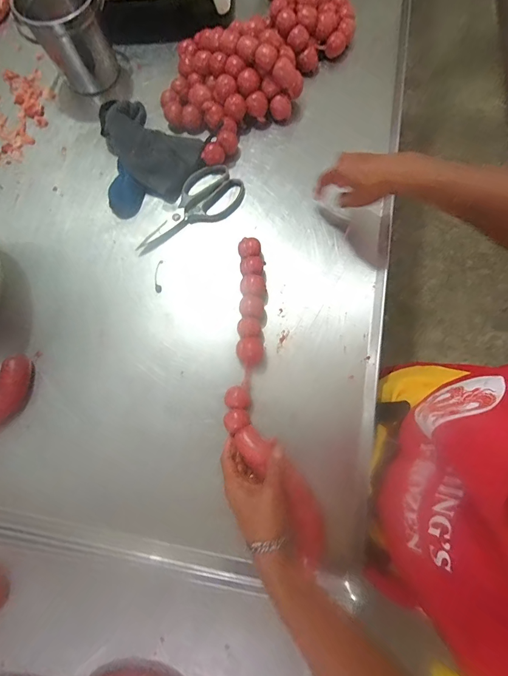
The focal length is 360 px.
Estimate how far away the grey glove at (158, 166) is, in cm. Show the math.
Edges: (126, 100), (126, 219)
Physical span across the view ~ 20.5 cm
Span in pixels = 219 - 100 = 119 px
Depth = focal length * physical span / span in pixels = 360 * 20.5 / 119 = 62.0 cm
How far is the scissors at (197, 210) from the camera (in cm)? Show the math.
Edges: (136, 249), (242, 201)
Physical span across the view ~ 19.4 cm
Span in pixels = sqrt((242 - 136)**2 + (249 - 201)**2) = 116 px
Depth = focal length * physical span / span in pixels = 360 * 19.4 / 116 = 60.2 cm
